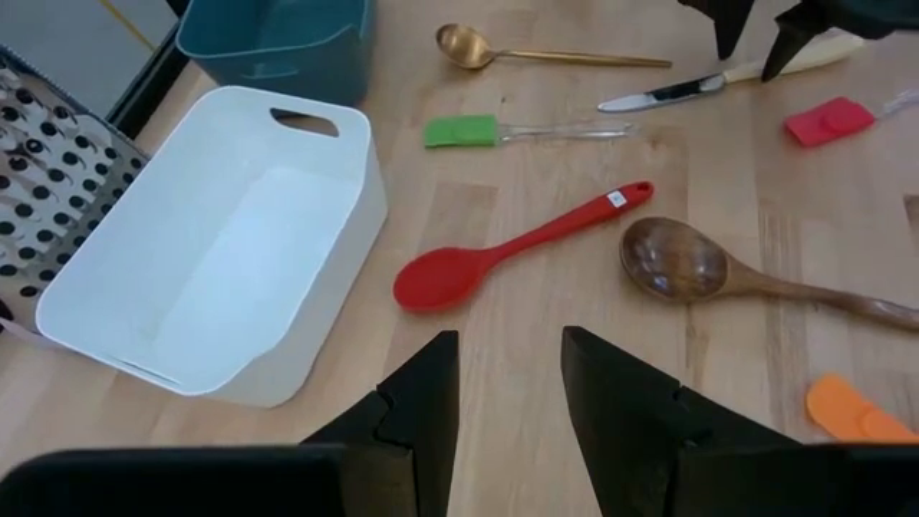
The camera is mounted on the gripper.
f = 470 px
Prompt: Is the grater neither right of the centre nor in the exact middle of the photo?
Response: yes

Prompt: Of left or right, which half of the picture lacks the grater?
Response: right

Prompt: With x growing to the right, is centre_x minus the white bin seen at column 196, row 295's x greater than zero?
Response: yes

